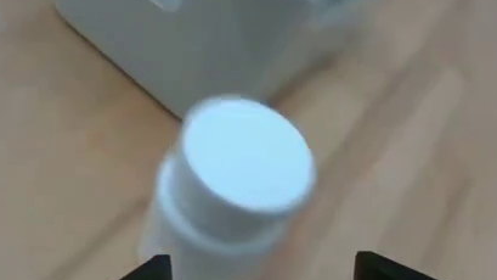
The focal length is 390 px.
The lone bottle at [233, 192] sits 8.9 cm from the camera.
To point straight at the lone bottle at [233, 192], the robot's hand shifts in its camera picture up.
